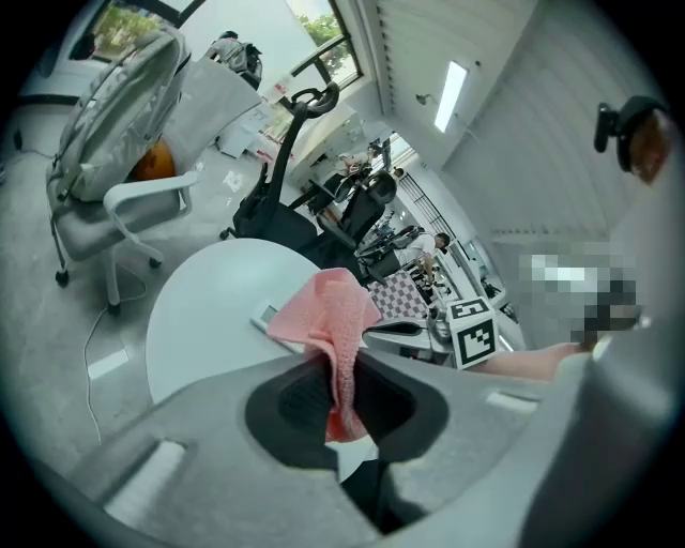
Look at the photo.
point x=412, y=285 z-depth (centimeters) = 187.4
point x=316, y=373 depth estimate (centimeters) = 7.9
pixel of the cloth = x=334, y=316
